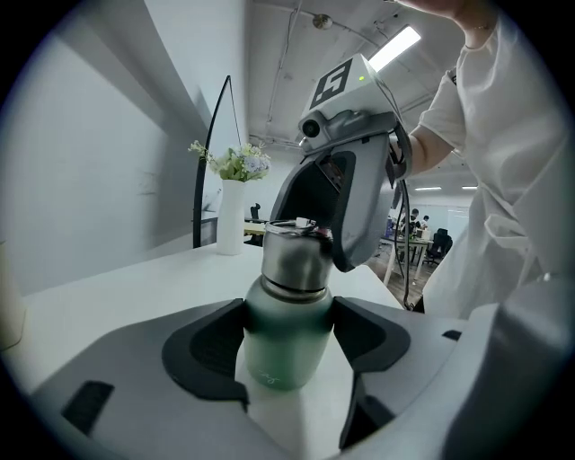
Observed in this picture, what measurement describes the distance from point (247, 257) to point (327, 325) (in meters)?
0.380

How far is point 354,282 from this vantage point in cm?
33.0

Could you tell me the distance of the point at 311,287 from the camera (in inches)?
3.46

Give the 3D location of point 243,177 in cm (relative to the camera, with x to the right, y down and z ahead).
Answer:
(-13.7, -16.4, 39.4)

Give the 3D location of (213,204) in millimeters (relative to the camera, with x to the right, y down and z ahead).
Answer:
(-434, -152, 731)

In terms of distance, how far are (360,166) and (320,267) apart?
0.072 m

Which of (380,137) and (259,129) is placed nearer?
(380,137)

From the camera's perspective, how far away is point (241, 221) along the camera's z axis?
1.460ft

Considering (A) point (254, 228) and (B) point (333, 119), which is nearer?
(B) point (333, 119)

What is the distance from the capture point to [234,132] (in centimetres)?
111.0

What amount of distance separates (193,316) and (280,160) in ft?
17.588

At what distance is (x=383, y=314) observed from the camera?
0.063m

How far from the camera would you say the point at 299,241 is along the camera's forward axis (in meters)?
0.084

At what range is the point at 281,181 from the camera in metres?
4.818

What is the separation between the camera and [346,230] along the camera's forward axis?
0.067m

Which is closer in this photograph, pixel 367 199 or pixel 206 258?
pixel 367 199

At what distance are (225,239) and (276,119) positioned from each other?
3.964 metres
